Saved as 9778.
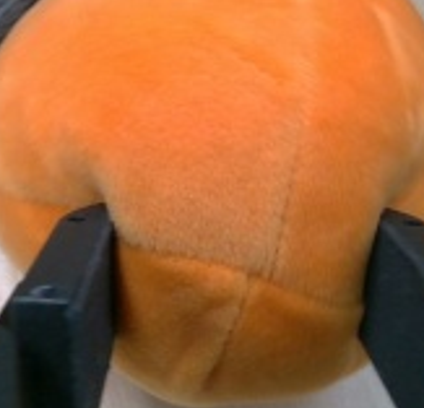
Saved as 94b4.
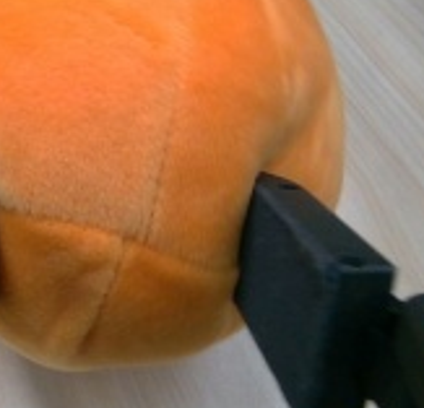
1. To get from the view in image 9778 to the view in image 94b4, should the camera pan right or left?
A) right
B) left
A)
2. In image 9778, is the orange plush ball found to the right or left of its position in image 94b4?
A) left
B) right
B)
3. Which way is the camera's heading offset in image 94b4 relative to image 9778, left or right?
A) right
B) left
A)
